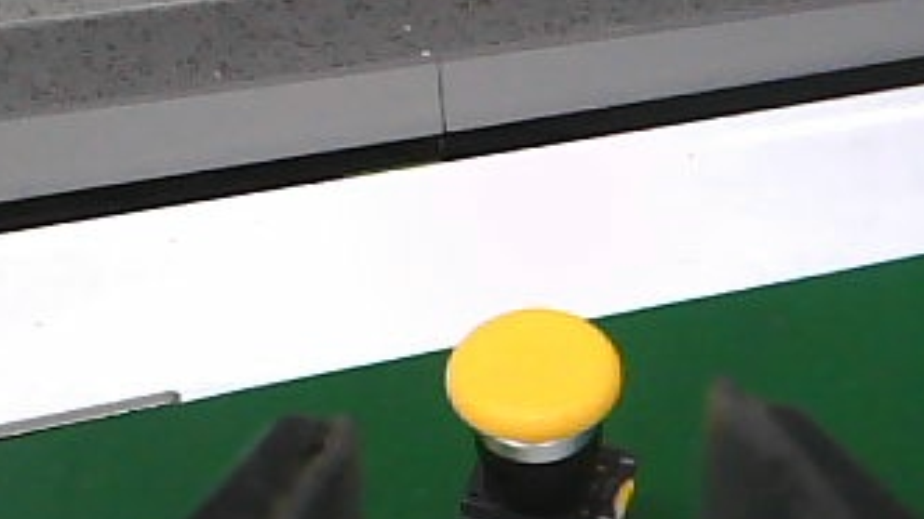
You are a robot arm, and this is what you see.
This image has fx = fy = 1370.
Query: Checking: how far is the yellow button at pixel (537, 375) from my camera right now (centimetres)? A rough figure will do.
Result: 30 cm.
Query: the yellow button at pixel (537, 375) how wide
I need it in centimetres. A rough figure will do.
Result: 4 cm.
